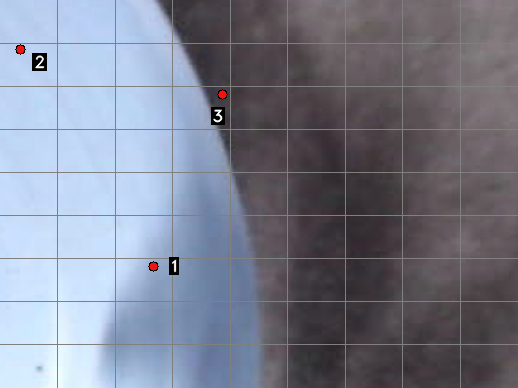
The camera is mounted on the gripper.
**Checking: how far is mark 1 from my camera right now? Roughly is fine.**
roughly 15 centimeters

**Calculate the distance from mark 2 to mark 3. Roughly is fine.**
roughly 4 centimeters

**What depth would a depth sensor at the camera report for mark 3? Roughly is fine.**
roughly 14 centimeters

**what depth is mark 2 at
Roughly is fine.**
roughly 15 centimeters

